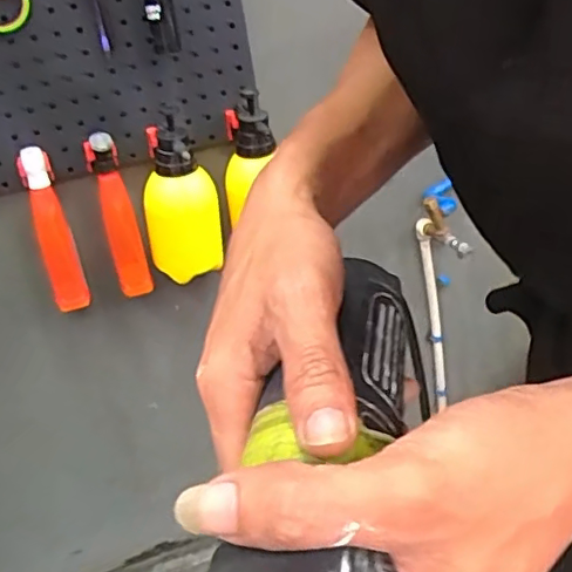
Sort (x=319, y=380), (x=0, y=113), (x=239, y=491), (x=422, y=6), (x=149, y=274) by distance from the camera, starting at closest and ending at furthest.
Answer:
(x=239, y=491) → (x=319, y=380) → (x=422, y=6) → (x=0, y=113) → (x=149, y=274)

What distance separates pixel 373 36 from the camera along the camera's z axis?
42.2 centimetres

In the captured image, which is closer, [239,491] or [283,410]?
[239,491]

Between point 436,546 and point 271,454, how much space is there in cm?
6.4

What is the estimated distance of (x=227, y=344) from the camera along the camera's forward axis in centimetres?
28.3

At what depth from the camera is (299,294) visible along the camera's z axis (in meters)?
0.262

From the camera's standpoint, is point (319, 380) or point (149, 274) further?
point (149, 274)

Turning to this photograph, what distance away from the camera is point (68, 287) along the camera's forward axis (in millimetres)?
1159

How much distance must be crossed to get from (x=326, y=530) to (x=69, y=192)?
103.5 centimetres

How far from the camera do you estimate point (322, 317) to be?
0.259 metres

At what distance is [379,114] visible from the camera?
1.227ft

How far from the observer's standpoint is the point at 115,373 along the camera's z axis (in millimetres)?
1371

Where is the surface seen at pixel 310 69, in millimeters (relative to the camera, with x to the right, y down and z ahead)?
(41, -377, 1153)

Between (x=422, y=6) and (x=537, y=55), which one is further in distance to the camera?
(x=422, y=6)

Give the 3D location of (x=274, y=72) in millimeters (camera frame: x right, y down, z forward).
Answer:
(-20, -377, 1166)

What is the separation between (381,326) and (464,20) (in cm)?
13.3

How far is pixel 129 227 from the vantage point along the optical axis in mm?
1150

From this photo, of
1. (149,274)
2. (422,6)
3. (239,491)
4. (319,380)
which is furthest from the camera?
(149,274)

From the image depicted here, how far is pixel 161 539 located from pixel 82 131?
0.888 m

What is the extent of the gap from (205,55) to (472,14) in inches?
38.82

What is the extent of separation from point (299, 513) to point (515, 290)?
36.6cm

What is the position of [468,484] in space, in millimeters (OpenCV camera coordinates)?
(55, 60, 208)

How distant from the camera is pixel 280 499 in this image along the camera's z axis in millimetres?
202
